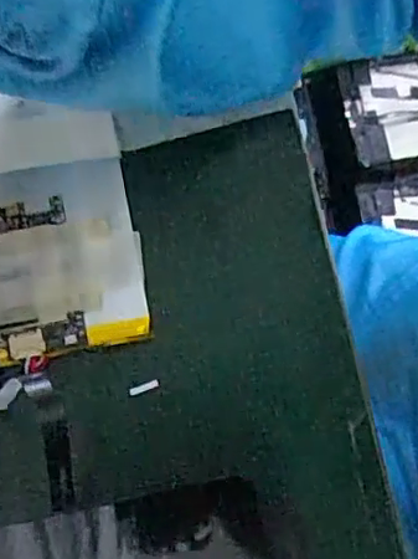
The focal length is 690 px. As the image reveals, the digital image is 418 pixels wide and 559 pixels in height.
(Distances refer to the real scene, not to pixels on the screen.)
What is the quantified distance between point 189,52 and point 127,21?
0.026 m

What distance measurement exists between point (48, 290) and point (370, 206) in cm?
67.8

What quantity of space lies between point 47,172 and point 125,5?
73 millimetres

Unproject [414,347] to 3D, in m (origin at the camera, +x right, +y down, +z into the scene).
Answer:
(0.126, 0.042, 0.421)

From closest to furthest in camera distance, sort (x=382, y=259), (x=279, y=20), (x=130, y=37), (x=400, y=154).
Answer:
(x=130, y=37)
(x=279, y=20)
(x=382, y=259)
(x=400, y=154)

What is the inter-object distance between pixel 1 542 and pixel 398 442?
0.239 metres

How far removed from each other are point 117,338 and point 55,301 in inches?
1.00

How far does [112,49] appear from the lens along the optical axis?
8.65 inches

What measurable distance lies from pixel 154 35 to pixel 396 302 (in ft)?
0.945

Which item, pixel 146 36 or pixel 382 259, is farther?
pixel 382 259

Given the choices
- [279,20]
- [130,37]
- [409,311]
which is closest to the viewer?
[130,37]

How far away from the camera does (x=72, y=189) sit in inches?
10.28

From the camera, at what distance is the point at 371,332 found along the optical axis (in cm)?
44.4

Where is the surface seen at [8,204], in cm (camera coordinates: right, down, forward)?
(-7.5, -2.7, 26.1)

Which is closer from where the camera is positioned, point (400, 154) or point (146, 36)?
point (146, 36)

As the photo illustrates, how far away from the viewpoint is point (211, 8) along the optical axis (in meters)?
0.234

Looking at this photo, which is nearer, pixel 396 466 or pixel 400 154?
pixel 396 466

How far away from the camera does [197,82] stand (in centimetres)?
24.1

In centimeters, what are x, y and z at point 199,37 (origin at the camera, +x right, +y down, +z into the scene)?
(-0.3, -7.7, 23.4)

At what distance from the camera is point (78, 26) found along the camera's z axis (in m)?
0.212

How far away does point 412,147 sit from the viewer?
913 millimetres

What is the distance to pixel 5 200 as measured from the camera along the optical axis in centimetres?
26.1

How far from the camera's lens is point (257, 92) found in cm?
26.4
